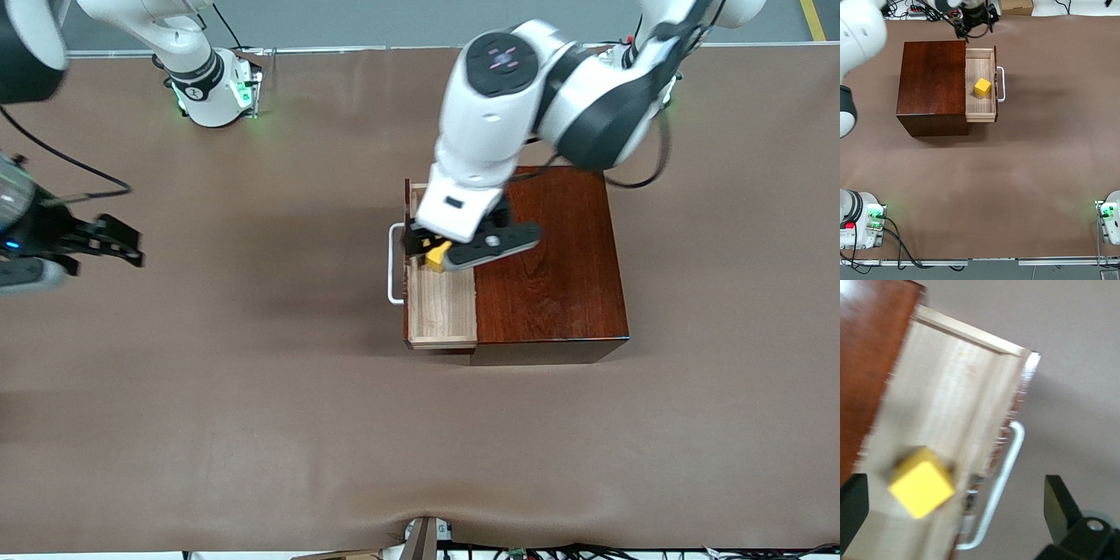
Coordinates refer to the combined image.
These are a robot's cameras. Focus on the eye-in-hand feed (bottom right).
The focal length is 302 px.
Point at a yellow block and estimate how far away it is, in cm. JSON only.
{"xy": [922, 482], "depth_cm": 32.8}
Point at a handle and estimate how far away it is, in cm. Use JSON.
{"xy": [996, 491], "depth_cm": 35.9}
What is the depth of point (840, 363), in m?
0.257
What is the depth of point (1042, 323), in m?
0.495
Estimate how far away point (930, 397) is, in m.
0.360
